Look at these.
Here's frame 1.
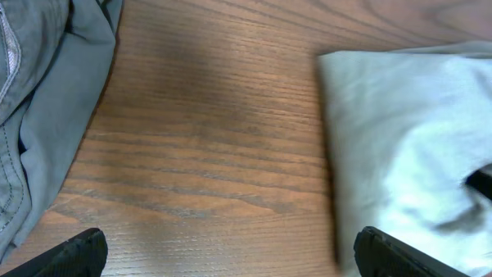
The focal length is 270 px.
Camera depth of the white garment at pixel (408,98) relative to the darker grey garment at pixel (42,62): farther.
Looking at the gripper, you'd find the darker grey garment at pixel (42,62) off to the left in this shot.
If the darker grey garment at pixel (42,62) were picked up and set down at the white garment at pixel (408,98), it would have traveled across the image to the right.
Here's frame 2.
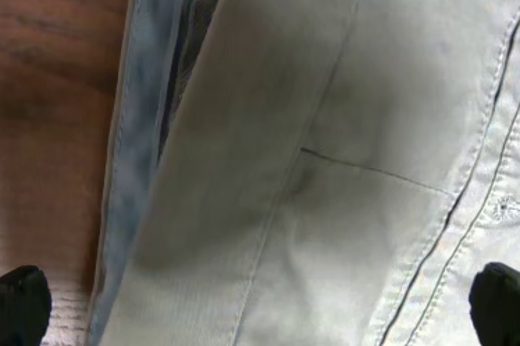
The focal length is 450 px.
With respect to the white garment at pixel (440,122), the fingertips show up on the left side of the frame.
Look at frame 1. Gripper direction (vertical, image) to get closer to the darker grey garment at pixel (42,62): up.
